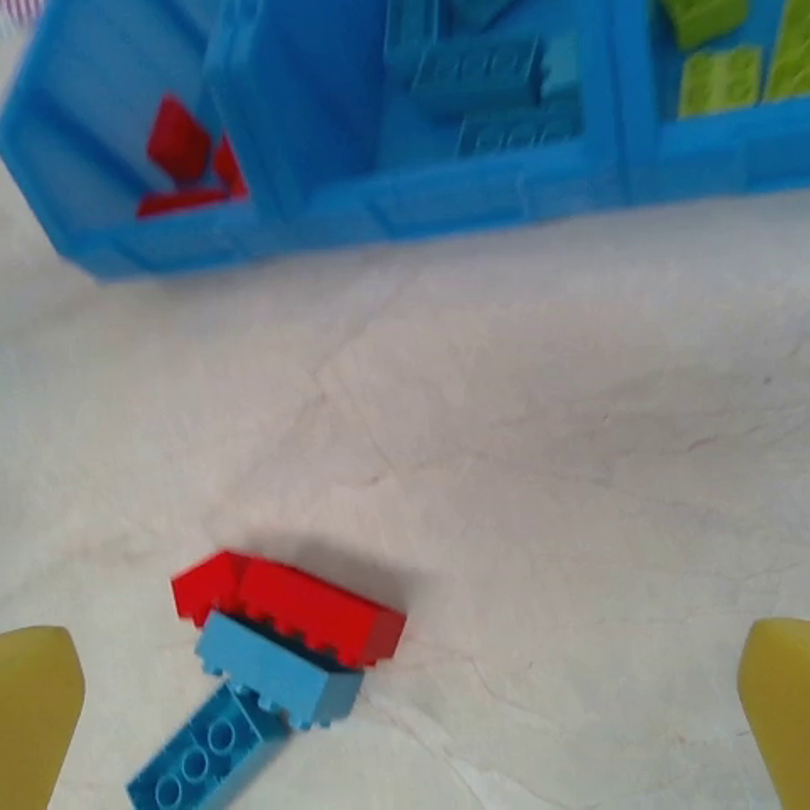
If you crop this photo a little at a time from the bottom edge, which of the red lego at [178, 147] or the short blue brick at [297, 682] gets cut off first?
The short blue brick.

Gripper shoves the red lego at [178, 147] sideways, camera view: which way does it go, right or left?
Left.

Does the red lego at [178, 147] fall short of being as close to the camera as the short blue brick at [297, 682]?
Yes.

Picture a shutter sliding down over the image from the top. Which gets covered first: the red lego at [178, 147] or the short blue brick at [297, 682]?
The red lego.

